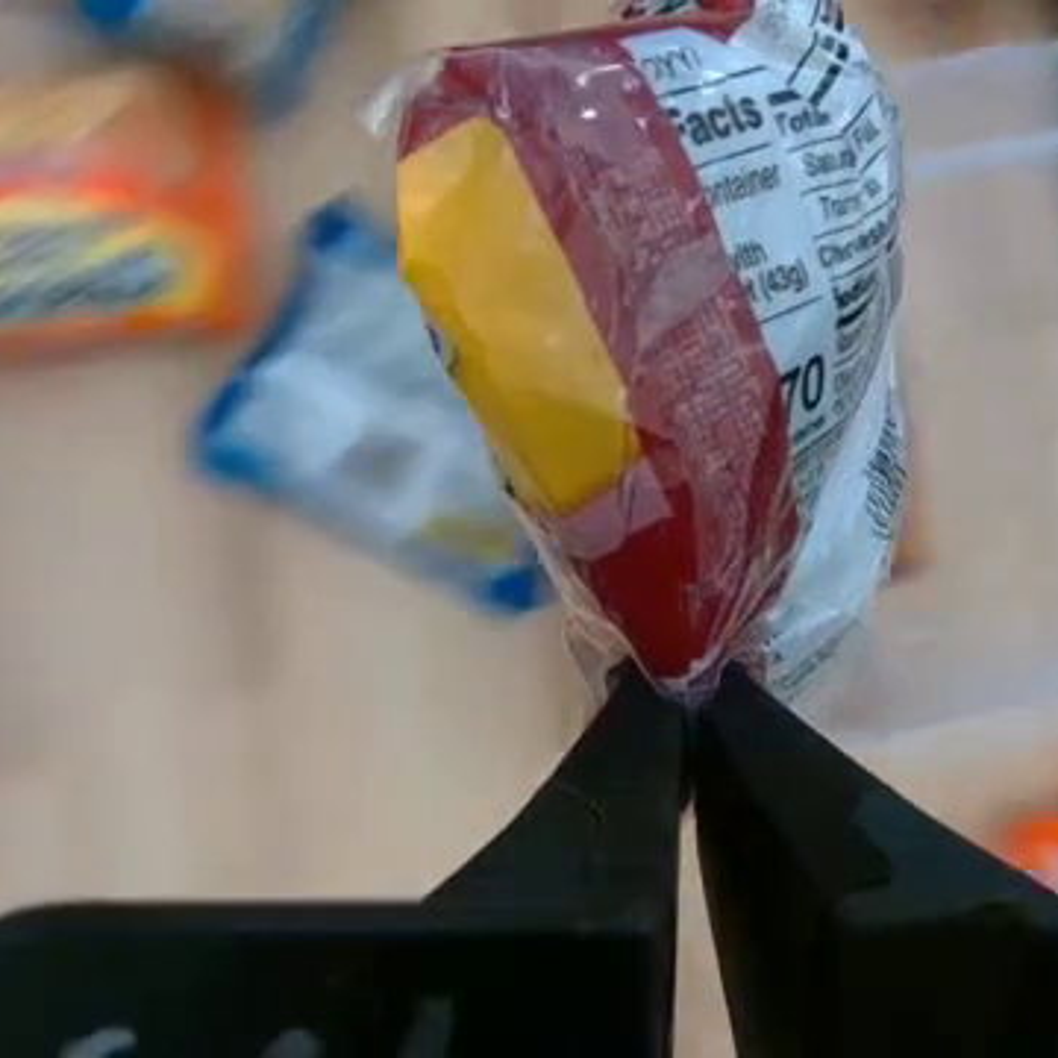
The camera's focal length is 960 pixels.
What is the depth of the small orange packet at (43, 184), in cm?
38.4
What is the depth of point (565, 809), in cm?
7.0
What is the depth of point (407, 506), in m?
0.367
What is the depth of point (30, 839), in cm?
36.4
